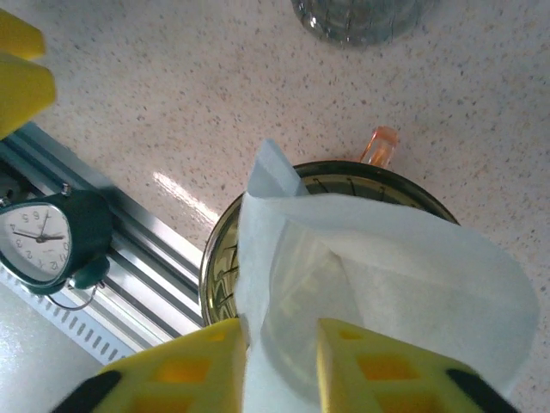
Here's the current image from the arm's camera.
Q: Looking at this photo, what's the depth of the coffee filter at column 387, row 275?
A: 0.118 m.
Q: Looking at this photo, what's the depth of point column 97, row 218?
A: 0.308 m.
Q: Looking at this photo, what's the depth of point column 52, row 184?
A: 0.339 m.
Q: Looking at this photo, what's the depth of point column 37, row 316?
A: 0.366 m.
Q: Looking at this photo, what's the depth of point column 291, row 72?
A: 0.273 m.
Q: Looking at this photo, what's the depth of point column 449, row 189?
A: 0.264 m.
Q: Which one is closer to the lens, point column 494, row 46 or point column 340, row 392, in this image?
A: Point column 340, row 392.
